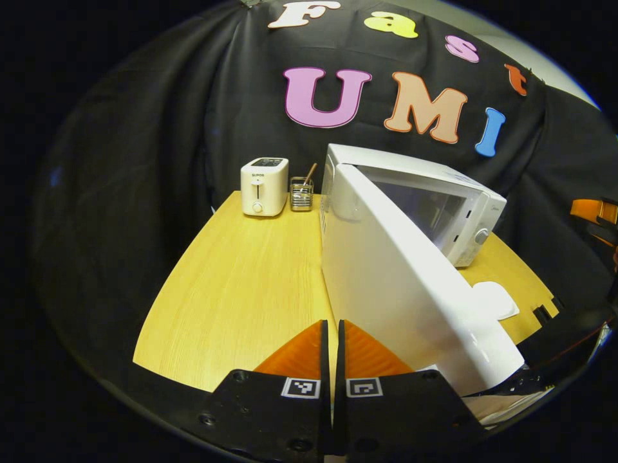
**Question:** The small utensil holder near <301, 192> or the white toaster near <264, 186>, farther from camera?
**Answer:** the small utensil holder

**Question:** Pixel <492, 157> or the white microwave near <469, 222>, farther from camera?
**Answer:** pixel <492, 157>

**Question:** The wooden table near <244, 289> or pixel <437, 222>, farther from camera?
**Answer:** pixel <437, 222>

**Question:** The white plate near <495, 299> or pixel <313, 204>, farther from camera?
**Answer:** pixel <313, 204>

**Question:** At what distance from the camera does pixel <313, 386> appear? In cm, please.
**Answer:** 6.1cm

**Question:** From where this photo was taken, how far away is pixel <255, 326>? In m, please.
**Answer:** 0.296m

